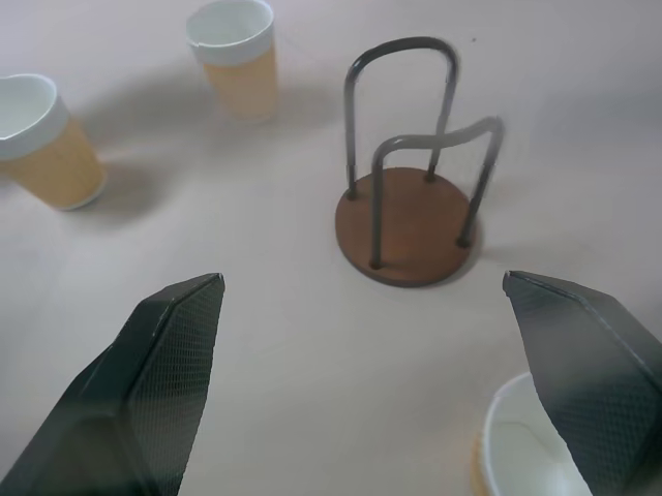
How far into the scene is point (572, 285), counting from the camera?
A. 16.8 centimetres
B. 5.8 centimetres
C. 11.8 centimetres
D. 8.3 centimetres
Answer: D
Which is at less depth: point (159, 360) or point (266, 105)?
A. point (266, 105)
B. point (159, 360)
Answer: B
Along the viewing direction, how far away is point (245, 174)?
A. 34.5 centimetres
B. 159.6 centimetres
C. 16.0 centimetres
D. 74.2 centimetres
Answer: A
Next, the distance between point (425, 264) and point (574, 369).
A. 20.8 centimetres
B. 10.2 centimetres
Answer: A
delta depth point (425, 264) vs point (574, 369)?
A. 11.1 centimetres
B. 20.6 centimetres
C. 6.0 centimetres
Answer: B
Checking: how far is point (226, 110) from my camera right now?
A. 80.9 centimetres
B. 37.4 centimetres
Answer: B
